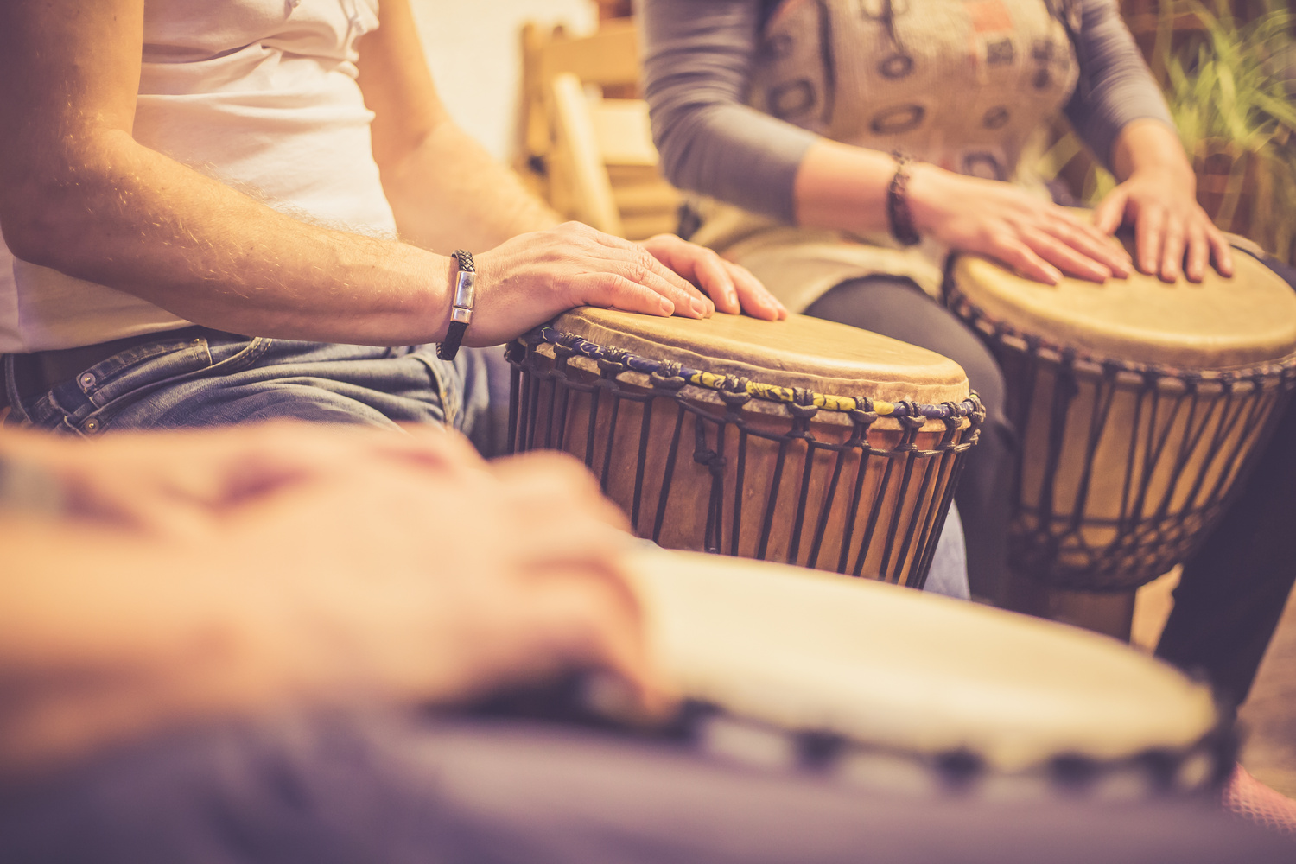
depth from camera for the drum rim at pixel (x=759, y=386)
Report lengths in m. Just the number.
0.599
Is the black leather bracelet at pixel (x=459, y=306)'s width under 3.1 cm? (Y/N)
Y
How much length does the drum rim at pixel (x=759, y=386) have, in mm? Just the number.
284
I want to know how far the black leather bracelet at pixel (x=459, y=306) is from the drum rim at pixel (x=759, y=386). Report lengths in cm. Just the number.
19.6
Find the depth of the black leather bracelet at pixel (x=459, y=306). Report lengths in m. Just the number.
0.638
